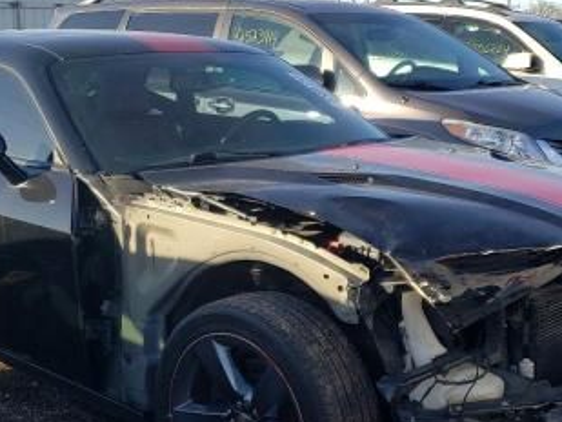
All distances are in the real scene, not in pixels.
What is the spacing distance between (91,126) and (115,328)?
0.79m

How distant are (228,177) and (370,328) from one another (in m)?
0.90

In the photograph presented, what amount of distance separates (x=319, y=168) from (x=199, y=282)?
0.68 metres

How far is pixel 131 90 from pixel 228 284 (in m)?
1.12

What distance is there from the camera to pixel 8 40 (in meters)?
4.08

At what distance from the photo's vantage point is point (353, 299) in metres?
2.62

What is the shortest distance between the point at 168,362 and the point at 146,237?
450 millimetres

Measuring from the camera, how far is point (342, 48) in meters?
6.64

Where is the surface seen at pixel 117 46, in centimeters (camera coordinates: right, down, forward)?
(-70, -70, 404)

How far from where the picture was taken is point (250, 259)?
2904 mm

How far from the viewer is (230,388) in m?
2.85

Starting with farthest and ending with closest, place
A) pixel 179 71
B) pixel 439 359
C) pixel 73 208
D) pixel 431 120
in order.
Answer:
pixel 431 120, pixel 179 71, pixel 73 208, pixel 439 359

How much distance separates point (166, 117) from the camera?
377cm

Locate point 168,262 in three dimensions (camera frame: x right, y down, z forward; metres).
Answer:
(-0.38, 0.17, 3.11)

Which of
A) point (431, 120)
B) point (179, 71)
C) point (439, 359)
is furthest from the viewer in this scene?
point (431, 120)

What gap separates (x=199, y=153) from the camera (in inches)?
143

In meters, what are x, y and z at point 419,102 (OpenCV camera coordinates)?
(0.93, -0.73, 6.37)

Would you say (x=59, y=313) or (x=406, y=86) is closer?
(x=59, y=313)

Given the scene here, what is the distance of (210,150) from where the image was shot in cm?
367

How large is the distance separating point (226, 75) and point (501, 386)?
2.06 m

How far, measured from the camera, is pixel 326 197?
2954mm

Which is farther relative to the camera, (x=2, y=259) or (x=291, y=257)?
(x=2, y=259)

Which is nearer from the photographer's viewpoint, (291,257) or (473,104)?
(291,257)
